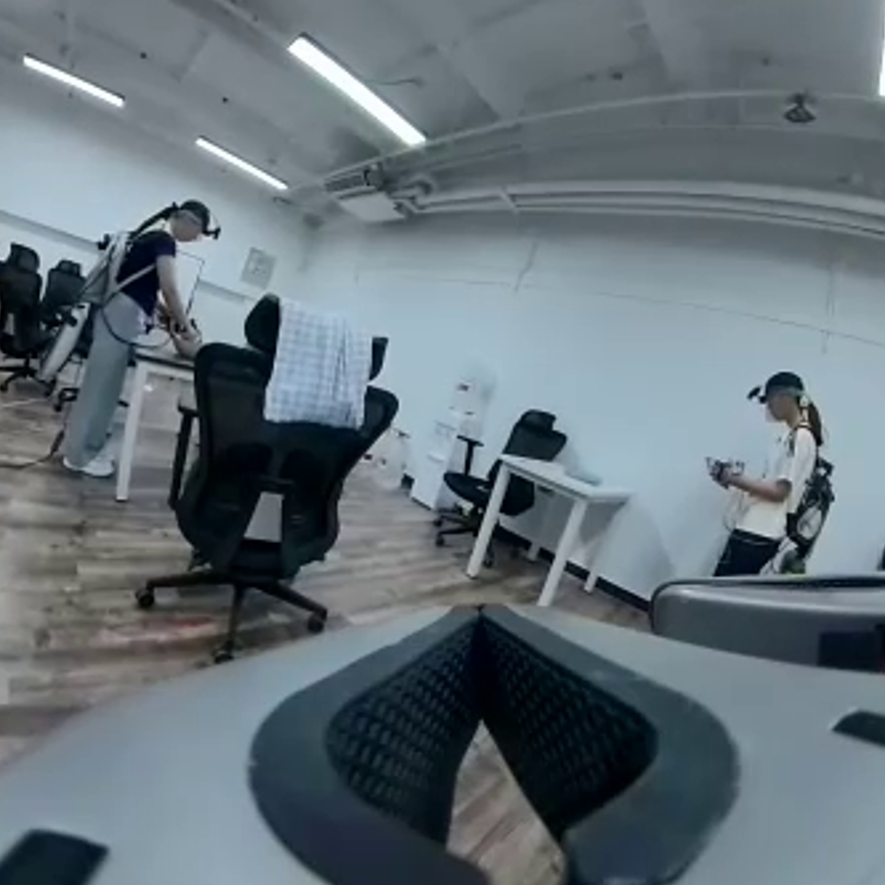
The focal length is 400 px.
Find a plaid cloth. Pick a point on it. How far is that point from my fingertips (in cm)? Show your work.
Where the fingertips would meet: pixel (503, 597), depth ≈ 11.0 cm
Plaid cloth: pixel (320, 378), depth ≈ 76.2 cm
Ahead = object depth - fingertip depth = 76.2 - 11.0 = 65.2 cm
Right of the fingertips ≈ -31.7 cm
Down from the fingertips ≈ -12.2 cm
Distance = √(ahead² + right² + down²) = √(65.2² + (-31.7)² + (-12.2)²) = 73.5 cm
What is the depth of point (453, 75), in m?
2.787
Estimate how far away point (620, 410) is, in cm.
273.7
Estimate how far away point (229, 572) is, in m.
0.998
